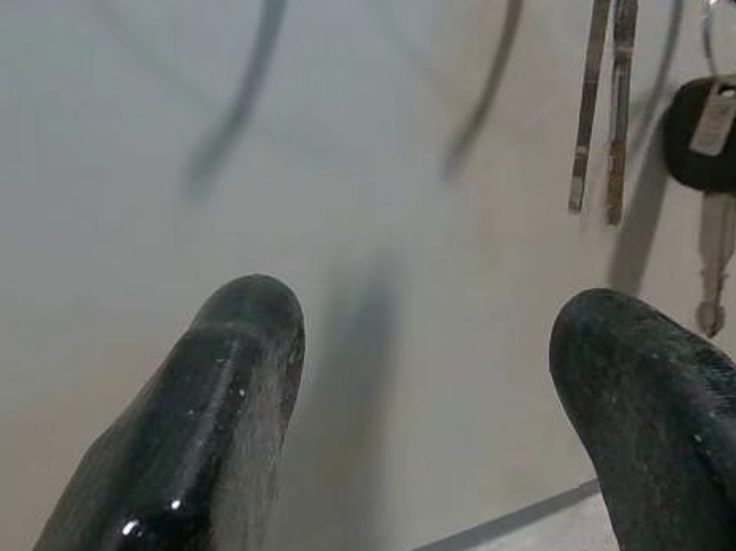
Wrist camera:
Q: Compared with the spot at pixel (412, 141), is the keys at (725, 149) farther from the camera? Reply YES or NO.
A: YES.
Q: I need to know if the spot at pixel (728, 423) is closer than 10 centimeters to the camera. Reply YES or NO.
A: YES.
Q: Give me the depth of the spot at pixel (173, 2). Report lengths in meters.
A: It's about 0.112 meters away.
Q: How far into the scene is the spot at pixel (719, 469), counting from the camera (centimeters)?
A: That's 6.1 centimeters.
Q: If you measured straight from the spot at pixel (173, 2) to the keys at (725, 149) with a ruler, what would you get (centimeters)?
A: Somewhere around 15.6 centimeters.
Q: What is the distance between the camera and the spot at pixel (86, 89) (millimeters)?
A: About 109 millimeters.
